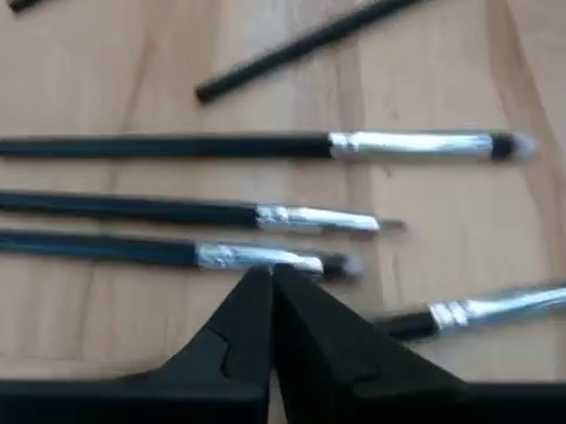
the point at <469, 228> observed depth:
13 centimeters
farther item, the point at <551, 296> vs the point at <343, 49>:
the point at <343, 49>
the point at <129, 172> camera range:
14 centimeters
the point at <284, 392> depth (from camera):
9 centimeters
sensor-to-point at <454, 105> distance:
14 centimeters
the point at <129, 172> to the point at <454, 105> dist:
10 centimeters
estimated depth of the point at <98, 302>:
12 centimeters
